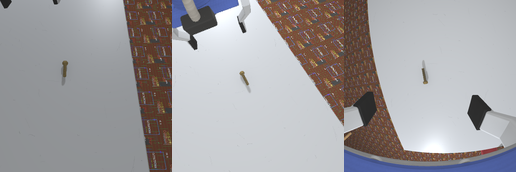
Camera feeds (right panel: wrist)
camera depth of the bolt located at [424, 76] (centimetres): 29
